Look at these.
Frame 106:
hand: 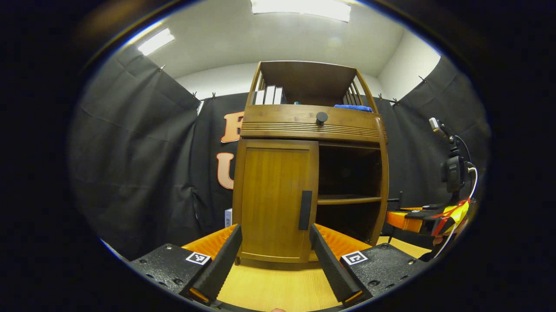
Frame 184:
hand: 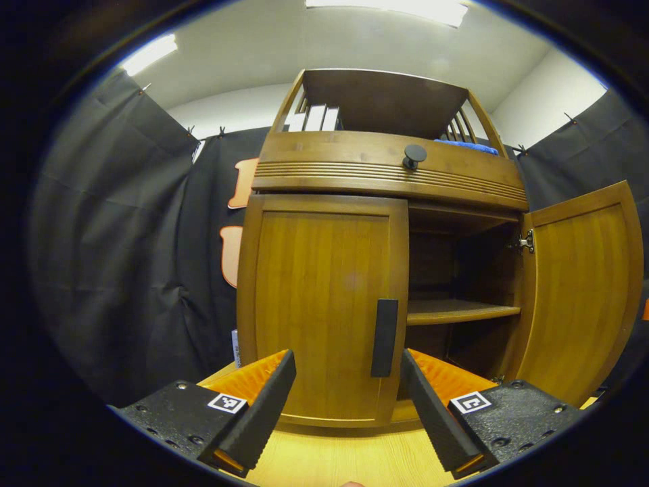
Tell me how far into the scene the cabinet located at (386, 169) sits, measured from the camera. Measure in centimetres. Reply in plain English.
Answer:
The cabinet located at (386, 169) lies at roughly 34.0 cm from the camera.
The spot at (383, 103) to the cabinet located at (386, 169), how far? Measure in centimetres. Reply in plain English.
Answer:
In the real scene, the spot at (383, 103) and the cabinet located at (386, 169) are separated by 56.5 cm, point to point.
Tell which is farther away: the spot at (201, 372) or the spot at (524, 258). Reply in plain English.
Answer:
For the spot at (201, 372) versus the spot at (524, 258), the deeper object is the spot at (201, 372).
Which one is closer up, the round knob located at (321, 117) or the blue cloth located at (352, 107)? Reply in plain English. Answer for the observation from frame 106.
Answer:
Of the two, the round knob located at (321, 117) and the blue cloth located at (352, 107), the one nearest the camera is the round knob.
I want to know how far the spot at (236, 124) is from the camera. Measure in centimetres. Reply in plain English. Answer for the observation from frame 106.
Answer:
From where the picture was taken, the spot at (236, 124) is about 105.3 cm away.
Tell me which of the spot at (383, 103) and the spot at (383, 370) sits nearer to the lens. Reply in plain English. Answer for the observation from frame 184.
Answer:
Between the spot at (383, 103) and the spot at (383, 370), the one closer to the camera is the spot at (383, 370).
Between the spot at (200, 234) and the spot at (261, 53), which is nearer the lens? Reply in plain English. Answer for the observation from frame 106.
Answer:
Looking at the spot at (261, 53) and the spot at (200, 234), what sits nearer the lens is the spot at (200, 234).
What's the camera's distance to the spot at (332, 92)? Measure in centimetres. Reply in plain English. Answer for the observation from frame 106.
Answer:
The camera sees the spot at (332, 92) at a depth of 86.7 cm.
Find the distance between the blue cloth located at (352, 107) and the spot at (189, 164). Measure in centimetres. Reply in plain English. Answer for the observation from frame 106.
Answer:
The blue cloth located at (352, 107) and the spot at (189, 164) sit about 117.0 cm from each other.
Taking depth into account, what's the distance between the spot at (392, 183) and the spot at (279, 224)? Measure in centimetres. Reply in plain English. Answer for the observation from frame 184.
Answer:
As the crow flies, the spot at (392, 183) to the spot at (279, 224) is 20.1 cm.
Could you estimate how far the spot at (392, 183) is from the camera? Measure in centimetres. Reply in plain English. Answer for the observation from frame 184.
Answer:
The image puts the spot at (392, 183) at a depth of 33.2 cm.
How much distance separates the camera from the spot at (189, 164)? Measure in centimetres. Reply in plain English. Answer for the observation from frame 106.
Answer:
The spot at (189, 164) lies at roughly 96.0 cm from the camera.
